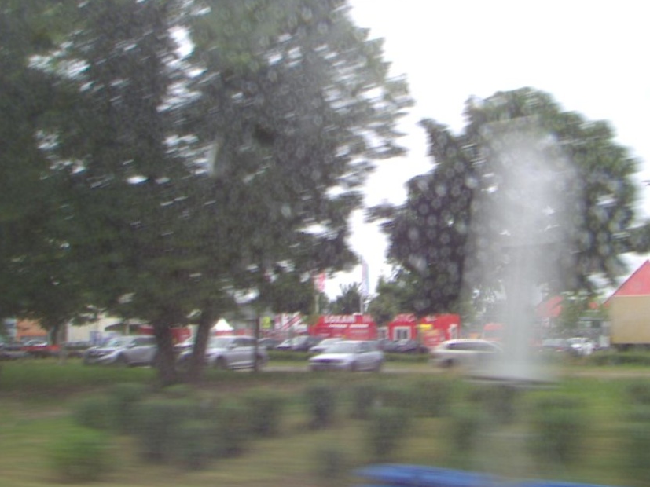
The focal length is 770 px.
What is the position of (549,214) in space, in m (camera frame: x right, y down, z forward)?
(1.61, -0.20, 5.56)

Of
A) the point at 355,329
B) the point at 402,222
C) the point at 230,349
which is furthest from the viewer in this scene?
the point at 355,329

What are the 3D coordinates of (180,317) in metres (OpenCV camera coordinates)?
(-3.83, 1.91, 20.53)

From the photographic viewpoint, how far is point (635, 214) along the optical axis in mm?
22076

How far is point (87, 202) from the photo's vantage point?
65.8 ft

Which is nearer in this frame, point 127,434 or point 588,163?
point 127,434

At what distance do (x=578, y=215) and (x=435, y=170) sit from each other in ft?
13.6

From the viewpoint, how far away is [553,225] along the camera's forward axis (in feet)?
18.7

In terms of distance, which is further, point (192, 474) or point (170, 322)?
point (170, 322)

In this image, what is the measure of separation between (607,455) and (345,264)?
19.3 metres

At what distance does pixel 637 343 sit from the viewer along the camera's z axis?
1570 inches

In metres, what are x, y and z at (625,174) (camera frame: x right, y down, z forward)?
(8.06, -1.77, 20.73)

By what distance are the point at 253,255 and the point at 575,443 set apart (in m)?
13.3

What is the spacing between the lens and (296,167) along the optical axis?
21.7 meters

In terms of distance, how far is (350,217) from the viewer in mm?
27906

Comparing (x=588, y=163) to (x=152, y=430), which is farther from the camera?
(x=588, y=163)

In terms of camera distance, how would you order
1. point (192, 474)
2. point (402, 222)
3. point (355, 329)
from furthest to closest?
1. point (355, 329)
2. point (402, 222)
3. point (192, 474)

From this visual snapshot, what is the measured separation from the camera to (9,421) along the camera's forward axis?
13.6m

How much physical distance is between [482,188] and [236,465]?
14156mm

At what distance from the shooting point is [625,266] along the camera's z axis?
74.7 feet

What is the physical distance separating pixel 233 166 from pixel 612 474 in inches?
571

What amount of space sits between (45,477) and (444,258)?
65.5 feet

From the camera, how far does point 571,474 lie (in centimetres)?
778
